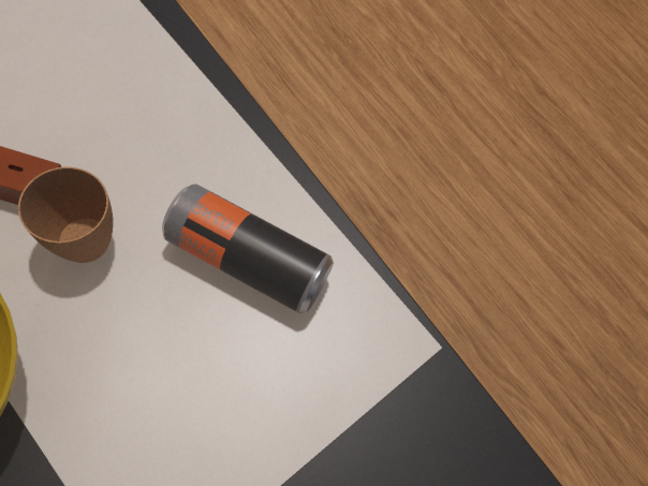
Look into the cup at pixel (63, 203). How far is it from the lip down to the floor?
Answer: 64 millimetres
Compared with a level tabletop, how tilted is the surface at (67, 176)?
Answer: 87 deg
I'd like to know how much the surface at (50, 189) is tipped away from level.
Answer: 84 deg
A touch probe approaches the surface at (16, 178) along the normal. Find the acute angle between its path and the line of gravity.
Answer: 0 deg
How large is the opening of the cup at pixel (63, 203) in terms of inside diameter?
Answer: 60 millimetres
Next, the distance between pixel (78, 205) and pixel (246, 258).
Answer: 151 millimetres
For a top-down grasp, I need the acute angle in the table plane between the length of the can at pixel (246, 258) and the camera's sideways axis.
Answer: 28 deg
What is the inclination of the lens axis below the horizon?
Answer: 65 deg
